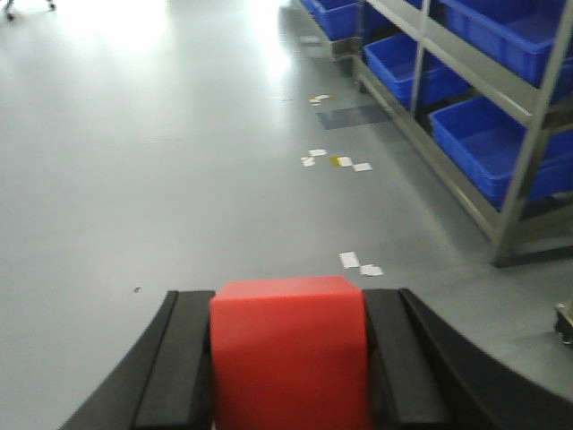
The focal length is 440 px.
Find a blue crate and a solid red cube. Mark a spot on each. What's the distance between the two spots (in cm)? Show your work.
Blue crate: pixel (476, 133), depth ≈ 170.9 cm
Solid red cube: pixel (289, 336), depth ≈ 9.8 cm
Gap in the image plane ≈ 78.1 cm
Depth gap = 170.9 - 9.8 = 161.1 cm
Distance = √(gap in the image plane² + depth gap²) = √(78.1² + 161.1²) = 179.0 cm
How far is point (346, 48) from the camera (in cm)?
245.6
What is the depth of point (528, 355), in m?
1.159
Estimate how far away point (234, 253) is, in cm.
149.7
